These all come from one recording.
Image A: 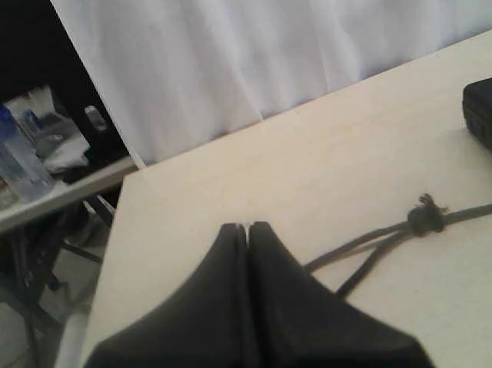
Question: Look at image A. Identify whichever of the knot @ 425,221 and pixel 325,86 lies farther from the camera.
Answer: Pixel 325,86

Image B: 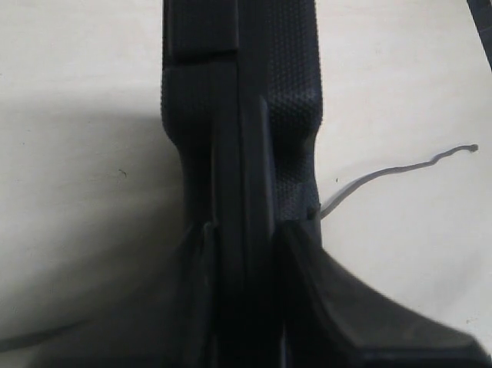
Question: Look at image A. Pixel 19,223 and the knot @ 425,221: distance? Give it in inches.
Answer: 34.9 inches

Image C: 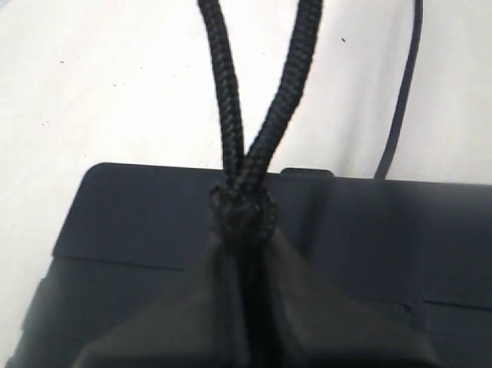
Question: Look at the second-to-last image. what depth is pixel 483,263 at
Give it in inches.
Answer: 23.2 inches

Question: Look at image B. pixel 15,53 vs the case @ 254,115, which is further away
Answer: Pixel 15,53

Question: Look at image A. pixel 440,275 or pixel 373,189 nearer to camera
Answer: Pixel 440,275

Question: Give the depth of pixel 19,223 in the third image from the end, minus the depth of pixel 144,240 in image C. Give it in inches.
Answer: 27.6 inches

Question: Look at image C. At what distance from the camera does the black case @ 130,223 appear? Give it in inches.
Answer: 8.0 inches

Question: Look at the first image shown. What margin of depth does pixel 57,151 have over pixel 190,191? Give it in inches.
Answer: 17.2 inches

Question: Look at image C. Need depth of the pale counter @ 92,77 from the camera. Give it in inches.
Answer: 14.2 inches

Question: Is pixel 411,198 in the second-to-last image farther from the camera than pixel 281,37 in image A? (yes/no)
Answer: No

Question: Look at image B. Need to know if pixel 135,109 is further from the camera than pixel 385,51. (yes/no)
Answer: No

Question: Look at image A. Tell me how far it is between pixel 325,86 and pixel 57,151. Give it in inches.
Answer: 28.5 inches

